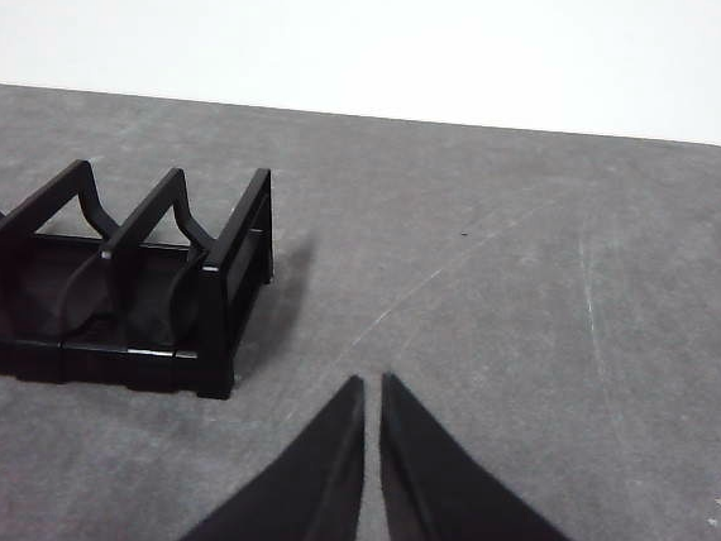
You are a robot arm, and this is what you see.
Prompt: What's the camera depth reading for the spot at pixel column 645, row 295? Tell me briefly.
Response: Looks like 39.9 centimeters.

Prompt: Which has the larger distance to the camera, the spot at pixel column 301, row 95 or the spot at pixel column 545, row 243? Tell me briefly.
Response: Probably the spot at pixel column 301, row 95.

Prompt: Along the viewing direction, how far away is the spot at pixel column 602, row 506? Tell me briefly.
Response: About 25.2 centimeters.

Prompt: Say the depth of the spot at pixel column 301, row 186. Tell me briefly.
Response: The depth is 51.8 centimeters.

